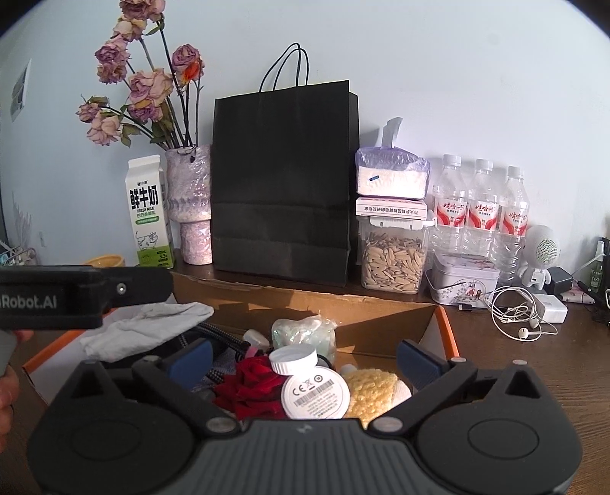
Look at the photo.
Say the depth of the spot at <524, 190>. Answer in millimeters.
approximately 374 millimeters
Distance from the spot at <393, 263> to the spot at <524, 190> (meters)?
approximately 0.289 meters
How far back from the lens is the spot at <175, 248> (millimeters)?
approximately 597 millimeters
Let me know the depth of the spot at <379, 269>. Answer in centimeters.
approximately 43.0 centimeters
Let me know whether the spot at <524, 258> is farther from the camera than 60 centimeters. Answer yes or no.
no
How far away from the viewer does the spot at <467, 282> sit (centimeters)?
approximately 37.6 centimeters
